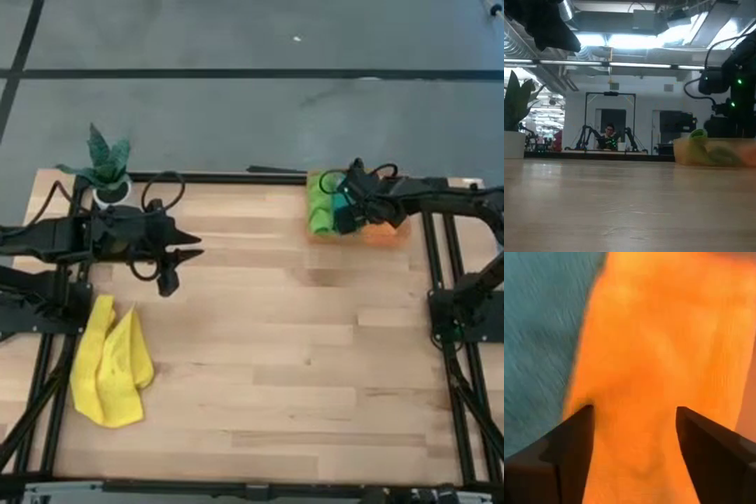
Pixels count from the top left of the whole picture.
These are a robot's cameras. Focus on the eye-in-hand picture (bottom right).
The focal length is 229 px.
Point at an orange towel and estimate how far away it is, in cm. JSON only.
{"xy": [635, 461], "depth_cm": 9.7}
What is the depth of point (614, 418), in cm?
9.8
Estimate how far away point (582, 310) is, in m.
0.106
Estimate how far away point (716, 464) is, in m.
0.071
